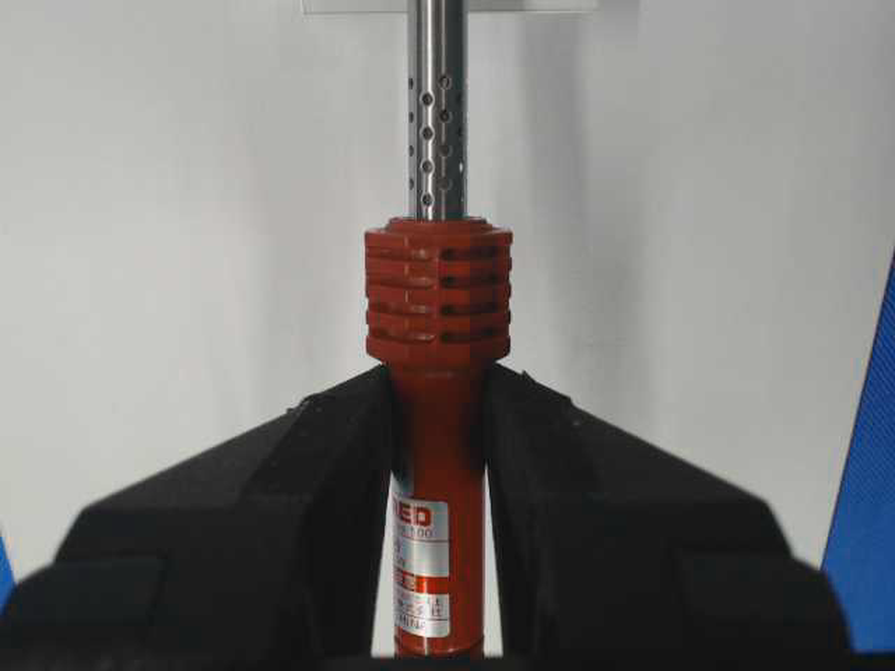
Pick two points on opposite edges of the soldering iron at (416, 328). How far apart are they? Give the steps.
Real size ~ 2.4 cm
Edge pixels: (367, 328), (508, 328)
Size in pixels = 508 - 367 = 141 px
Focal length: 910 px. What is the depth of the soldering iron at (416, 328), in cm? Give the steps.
Distance from the camera = focal length * real size / size in pixels = 910 * 2.4 / 141 = 15.5 cm
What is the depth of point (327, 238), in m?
0.203
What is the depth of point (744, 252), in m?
0.220
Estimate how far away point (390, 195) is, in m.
0.200
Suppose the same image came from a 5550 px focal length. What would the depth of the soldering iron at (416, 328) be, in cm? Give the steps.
Distance from the camera = focal length * real size / size in pixels = 5550 * 2.4 / 141 = 94.5 cm
